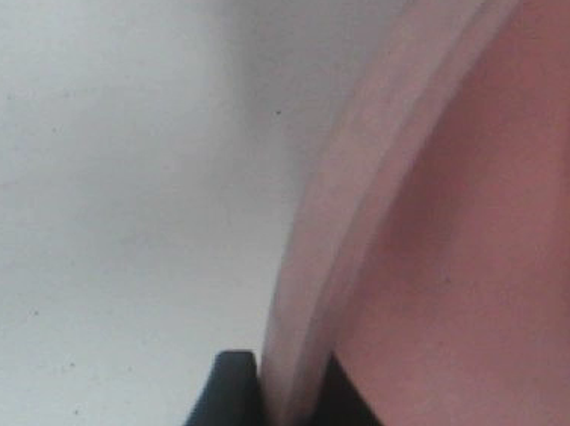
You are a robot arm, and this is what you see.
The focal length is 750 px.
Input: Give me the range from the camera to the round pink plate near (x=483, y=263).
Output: 13.0 centimetres.
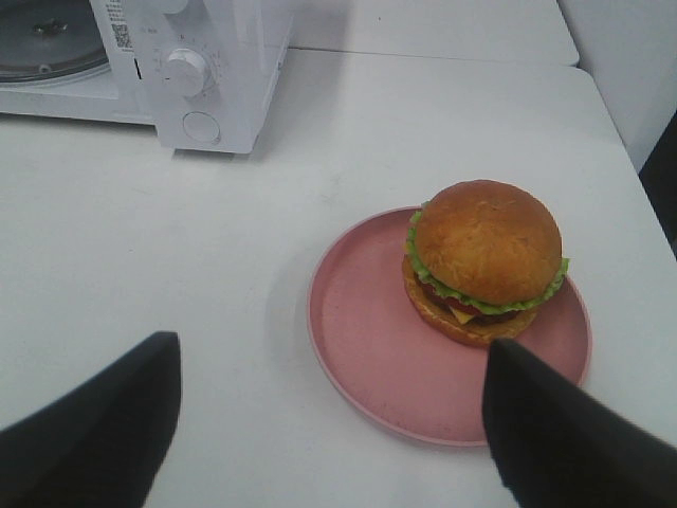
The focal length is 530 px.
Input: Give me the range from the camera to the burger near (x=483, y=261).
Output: 32.9 centimetres.
